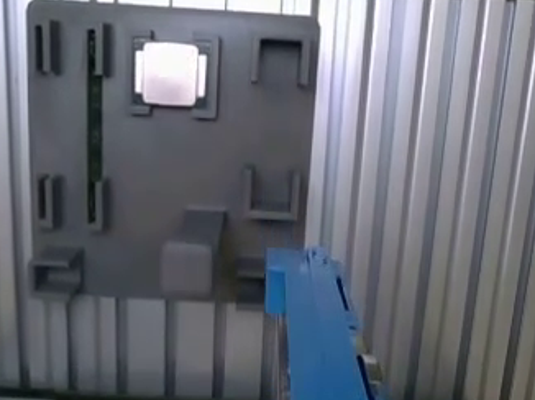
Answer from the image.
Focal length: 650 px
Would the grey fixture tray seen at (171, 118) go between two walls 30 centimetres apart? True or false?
true
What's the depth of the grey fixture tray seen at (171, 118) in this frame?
about 47.1 centimetres
